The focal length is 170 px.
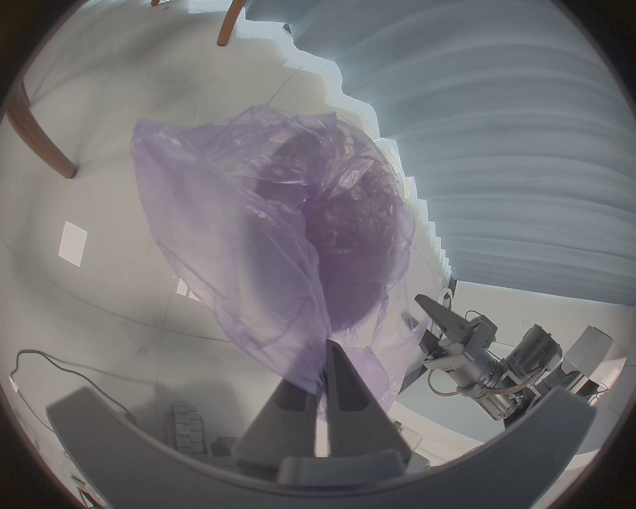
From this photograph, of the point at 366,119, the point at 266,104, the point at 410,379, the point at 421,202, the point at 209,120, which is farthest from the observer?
the point at 410,379

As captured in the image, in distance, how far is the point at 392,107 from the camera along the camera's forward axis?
0.448m

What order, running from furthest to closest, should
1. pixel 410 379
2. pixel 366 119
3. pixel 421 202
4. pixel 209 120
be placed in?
pixel 410 379
pixel 421 202
pixel 366 119
pixel 209 120

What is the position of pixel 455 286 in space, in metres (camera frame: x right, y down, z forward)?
(1.581, 0.360, 1.626)

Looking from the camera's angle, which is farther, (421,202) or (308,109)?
(421,202)

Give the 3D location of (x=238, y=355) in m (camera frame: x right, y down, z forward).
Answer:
(-0.181, 0.230, 0.337)

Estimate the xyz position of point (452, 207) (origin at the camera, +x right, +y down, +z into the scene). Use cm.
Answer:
(72.7, -25.1, 75.5)

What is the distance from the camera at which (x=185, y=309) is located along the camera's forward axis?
0.872 feet

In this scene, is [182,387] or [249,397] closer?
[182,387]

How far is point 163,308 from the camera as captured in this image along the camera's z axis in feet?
0.785

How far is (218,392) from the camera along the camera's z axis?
30.6 centimetres

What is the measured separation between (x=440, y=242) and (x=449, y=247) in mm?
92

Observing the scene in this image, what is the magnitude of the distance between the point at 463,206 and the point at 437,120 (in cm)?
54.3

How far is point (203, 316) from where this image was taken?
288 mm

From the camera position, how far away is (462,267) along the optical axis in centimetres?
128.2

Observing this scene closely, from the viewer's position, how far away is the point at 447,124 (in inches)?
14.23

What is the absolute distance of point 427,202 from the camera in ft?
2.784

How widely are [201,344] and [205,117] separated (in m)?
0.454

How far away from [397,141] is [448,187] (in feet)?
1.040

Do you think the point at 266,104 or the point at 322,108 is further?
the point at 322,108

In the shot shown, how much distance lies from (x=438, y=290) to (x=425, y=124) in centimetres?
135.8

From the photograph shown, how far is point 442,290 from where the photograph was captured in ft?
4.607

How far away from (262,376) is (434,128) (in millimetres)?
890
